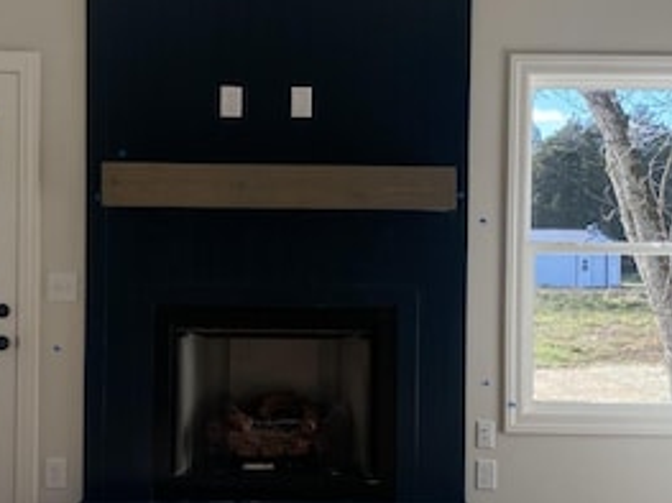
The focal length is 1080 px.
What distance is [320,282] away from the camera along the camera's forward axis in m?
4.65

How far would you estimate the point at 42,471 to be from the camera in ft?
15.0

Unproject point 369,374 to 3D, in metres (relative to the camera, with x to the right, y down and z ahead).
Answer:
(0.14, 0.54, 4.77)

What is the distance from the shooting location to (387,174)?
454 cm

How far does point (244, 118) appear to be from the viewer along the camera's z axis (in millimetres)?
4611

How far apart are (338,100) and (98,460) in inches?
73.0

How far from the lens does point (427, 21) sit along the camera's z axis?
4.68 meters

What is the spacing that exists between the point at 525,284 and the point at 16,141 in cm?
227

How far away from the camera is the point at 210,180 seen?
4.50 meters

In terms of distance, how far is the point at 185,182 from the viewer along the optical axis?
14.7 feet

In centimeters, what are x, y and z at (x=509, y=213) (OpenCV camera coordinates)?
(75, -16, 472)

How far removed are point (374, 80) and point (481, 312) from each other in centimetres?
110

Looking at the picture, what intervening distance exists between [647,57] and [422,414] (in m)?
1.82

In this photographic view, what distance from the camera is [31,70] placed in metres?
4.54

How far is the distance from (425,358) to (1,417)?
1836mm

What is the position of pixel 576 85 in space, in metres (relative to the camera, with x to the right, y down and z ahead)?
(1.04, -0.72, 4.78)

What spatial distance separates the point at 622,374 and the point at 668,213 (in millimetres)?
738

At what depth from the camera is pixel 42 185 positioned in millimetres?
4568
